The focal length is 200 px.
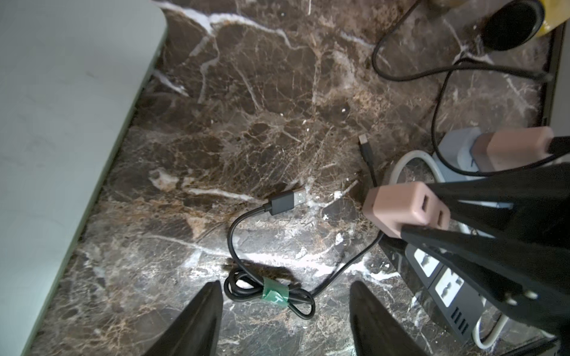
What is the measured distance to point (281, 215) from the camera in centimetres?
16.5

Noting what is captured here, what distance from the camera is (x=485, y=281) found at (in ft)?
0.439

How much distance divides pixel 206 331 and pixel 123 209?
0.305 feet

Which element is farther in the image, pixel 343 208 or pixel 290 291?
pixel 343 208

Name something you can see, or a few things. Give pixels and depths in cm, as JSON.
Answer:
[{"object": "pink charger block", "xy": [400, 204], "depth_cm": 14.2}]

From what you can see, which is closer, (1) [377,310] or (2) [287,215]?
(1) [377,310]

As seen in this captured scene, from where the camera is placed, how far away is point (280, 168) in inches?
6.37

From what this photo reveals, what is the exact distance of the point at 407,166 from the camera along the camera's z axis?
212 mm

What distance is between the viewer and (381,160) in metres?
0.199

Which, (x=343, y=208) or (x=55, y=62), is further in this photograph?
(x=343, y=208)

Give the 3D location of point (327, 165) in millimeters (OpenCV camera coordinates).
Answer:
(37, -10, 177)

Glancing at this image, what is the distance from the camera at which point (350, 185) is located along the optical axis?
0.188 m

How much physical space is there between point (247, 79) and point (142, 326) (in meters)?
0.176

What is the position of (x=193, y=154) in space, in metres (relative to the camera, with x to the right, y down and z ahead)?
(-0.062, -0.015, 0.138)

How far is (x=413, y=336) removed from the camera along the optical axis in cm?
24.0

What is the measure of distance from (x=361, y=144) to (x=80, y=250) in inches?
8.53

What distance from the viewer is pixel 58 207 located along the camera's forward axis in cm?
10.5

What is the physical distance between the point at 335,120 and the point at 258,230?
10.9cm
